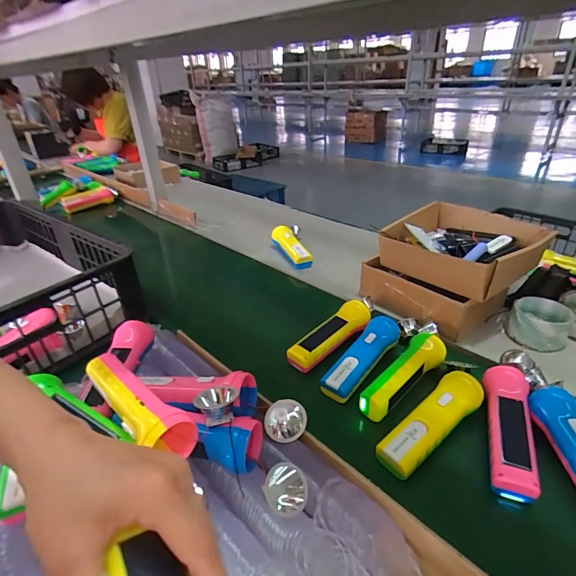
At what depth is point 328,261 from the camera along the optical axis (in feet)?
2.862

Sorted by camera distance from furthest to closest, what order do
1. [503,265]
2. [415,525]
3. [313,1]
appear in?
[503,265] > [415,525] > [313,1]

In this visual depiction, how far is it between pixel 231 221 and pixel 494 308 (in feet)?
2.479

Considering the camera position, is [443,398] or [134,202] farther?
[134,202]

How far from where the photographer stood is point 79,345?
23.75 inches

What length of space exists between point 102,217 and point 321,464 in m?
1.325

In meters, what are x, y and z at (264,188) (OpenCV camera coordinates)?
(-0.158, -0.669, 2.462)

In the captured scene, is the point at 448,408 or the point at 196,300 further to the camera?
the point at 196,300

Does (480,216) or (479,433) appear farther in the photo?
(480,216)

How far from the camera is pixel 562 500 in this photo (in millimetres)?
400

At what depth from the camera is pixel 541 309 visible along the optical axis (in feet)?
2.018

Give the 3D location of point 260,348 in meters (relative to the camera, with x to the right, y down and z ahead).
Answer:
(-0.073, 0.158, 0.962)

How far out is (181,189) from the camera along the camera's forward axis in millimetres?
1510

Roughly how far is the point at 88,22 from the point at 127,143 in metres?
2.232

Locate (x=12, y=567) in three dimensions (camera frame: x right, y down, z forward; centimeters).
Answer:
(-23.6, 24.0, 31.4)

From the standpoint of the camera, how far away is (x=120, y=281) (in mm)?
622

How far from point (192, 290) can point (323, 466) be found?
0.839 m

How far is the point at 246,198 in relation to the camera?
1.357 m

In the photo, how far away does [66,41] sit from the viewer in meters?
0.510

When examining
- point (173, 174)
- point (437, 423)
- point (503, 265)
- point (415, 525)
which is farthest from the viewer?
point (173, 174)

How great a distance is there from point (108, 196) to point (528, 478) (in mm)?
1477

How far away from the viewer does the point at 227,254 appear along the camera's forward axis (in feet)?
3.264

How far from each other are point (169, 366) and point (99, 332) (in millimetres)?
188
